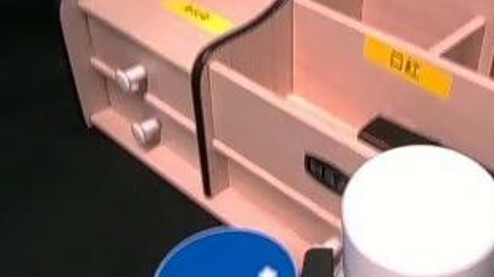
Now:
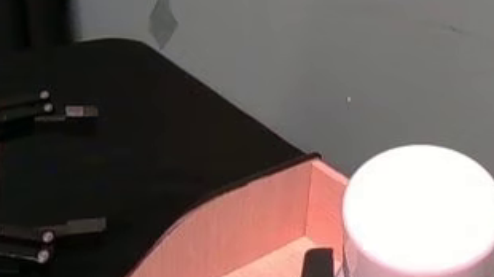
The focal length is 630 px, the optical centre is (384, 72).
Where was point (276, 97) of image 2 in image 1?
out of view
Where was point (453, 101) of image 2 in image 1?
out of view
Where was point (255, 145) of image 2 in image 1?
out of view
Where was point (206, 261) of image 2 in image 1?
out of view
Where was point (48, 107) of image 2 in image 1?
out of view
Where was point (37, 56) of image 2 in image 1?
out of view
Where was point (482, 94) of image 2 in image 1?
out of view
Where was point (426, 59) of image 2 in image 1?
out of view
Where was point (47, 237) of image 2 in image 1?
out of view
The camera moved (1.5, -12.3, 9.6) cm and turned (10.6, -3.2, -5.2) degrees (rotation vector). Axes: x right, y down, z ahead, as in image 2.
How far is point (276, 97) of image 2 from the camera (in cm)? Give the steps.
Same point in image 1: out of view, so can't triangulate
Estimated depth ~ 66.8 cm
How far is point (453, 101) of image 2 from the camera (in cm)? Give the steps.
Same point in image 1: out of view, so can't triangulate
Estimated depth ~ 49.9 cm
